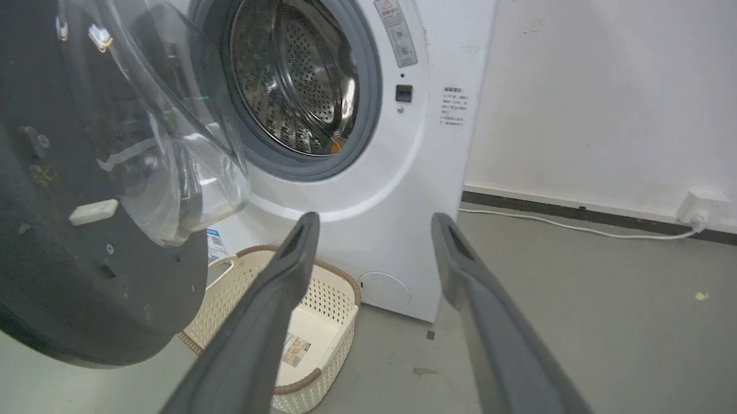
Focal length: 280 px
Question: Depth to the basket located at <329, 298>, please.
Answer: 59.8cm.

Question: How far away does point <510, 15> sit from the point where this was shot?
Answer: 69.8cm.

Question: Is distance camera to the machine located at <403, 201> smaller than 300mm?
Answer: No.

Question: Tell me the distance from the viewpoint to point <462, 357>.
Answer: 56.0cm.

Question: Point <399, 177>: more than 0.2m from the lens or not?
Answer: Yes.

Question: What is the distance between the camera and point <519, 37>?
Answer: 71.5cm.

